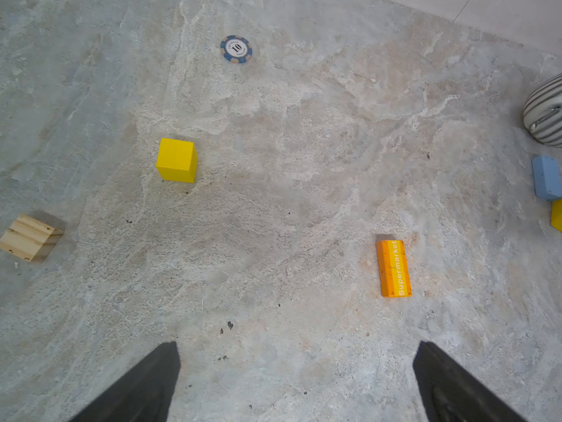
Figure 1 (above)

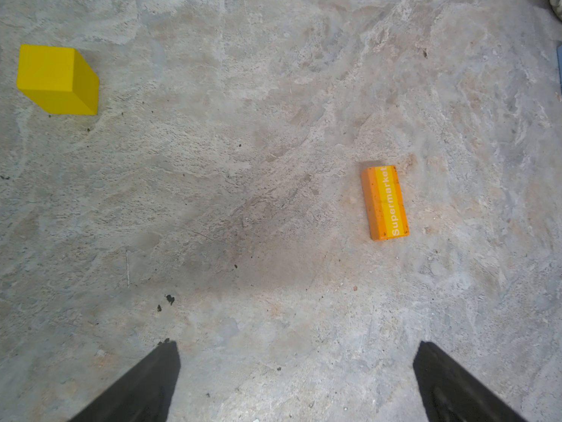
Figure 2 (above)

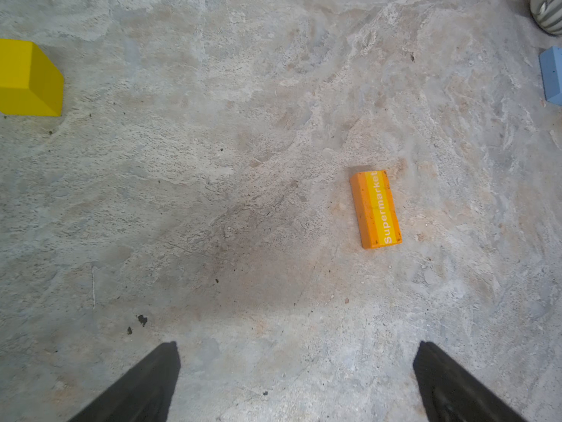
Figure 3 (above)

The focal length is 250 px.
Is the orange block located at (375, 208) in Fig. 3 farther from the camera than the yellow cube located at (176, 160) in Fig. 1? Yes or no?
no
